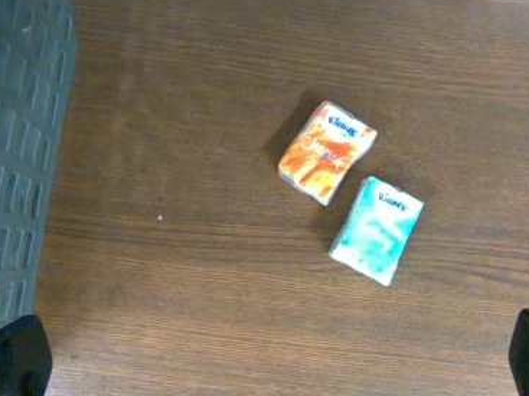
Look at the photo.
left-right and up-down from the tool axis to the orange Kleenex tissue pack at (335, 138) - 4.4 centimeters to the right, 7.6 centimeters down
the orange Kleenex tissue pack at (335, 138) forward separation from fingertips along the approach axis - 30.1 centimeters
